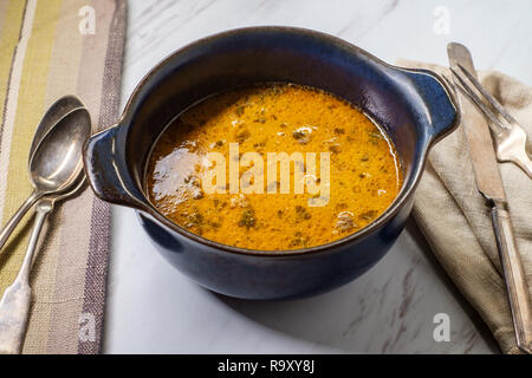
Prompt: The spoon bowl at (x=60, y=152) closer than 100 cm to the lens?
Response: Yes

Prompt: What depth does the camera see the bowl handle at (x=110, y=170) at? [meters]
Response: 0.47 m

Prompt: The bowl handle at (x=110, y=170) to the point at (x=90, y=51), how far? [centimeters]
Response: 19 cm

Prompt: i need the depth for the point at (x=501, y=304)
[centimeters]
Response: 51 cm

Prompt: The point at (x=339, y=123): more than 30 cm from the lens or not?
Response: Yes

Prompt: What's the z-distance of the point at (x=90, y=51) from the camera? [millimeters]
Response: 643 mm

